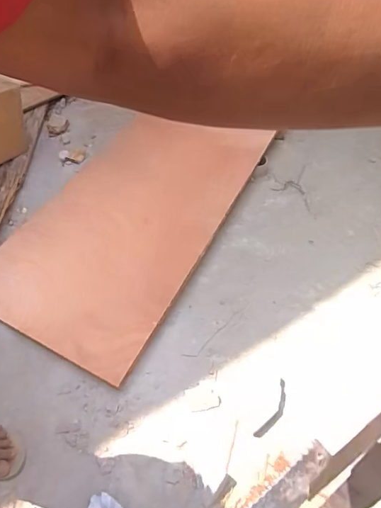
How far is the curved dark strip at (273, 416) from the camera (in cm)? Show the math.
Edges: (284, 380), (256, 438)
Real span ~ 16.0 cm
Span in the image = sqrt((284 - 256)**2 + (438 - 380)**2) = 64 px
Focal length ~ 420 px
Depth = focal length * real span / span in the image = 420 * 16.0 / 64 = 105.0 cm
